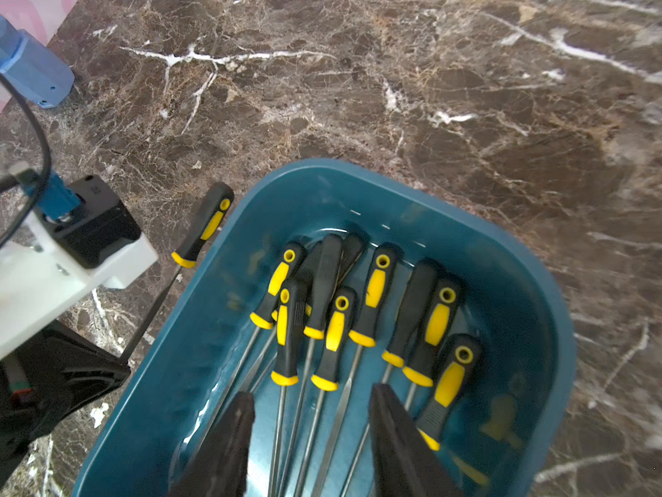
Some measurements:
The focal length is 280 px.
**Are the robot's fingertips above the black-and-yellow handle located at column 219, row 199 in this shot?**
No.

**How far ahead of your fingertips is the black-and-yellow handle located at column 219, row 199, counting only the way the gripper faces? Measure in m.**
The forward offset of the black-and-yellow handle located at column 219, row 199 from the gripper's fingertips along the gripper's axis is 0.113 meters.

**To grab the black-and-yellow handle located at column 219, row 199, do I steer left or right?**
From the hand's current position, the black-and-yellow handle located at column 219, row 199 is to the left.

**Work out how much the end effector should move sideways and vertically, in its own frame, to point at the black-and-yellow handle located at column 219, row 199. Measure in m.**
The alignment correction needed for the black-and-yellow handle located at column 219, row 199 in gripper coordinates is 0.060 meters left and 0.034 meters up.

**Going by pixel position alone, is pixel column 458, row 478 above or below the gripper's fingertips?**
In the photo, pixel column 458, row 478 is below the gripper's fingertips.

